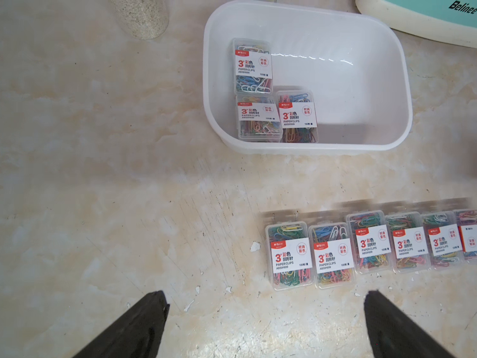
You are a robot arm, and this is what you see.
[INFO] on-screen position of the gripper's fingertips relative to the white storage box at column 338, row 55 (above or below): Below.
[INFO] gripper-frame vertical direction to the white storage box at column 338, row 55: Up.
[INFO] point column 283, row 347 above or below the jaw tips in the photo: Below.
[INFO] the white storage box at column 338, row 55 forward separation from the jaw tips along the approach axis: 12in.
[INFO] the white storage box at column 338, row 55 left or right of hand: Right.
